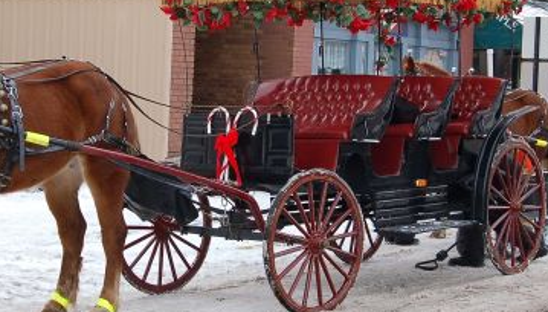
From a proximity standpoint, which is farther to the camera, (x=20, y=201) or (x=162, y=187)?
(x=20, y=201)

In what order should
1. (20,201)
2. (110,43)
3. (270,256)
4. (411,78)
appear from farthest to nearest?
1. (110,43)
2. (20,201)
3. (411,78)
4. (270,256)

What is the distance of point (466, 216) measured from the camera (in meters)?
10.2

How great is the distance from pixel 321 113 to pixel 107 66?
7824 mm

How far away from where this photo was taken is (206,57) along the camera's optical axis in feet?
61.6

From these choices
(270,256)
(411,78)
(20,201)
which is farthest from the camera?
(20,201)

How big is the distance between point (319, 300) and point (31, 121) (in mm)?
2369

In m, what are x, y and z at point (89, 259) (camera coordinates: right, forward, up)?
(-1.63, 10.53, -0.91)

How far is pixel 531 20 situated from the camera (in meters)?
15.3

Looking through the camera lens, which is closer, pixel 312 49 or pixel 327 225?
pixel 327 225

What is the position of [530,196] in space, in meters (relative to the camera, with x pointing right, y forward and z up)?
(2.26, 10.64, -0.35)

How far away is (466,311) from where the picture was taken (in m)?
8.63

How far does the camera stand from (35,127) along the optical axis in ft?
24.9

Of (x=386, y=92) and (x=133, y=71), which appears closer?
(x=386, y=92)

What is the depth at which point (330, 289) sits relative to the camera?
8.97 meters

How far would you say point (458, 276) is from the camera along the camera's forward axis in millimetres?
10310

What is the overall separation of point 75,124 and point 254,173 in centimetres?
148

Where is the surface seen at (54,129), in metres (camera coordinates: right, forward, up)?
(-1.43, 7.73, 0.17)

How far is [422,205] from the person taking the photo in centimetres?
985

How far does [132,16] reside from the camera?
1662cm

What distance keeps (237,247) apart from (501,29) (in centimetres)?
1205

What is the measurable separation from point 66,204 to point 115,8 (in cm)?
879

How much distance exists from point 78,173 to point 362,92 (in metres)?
2.43
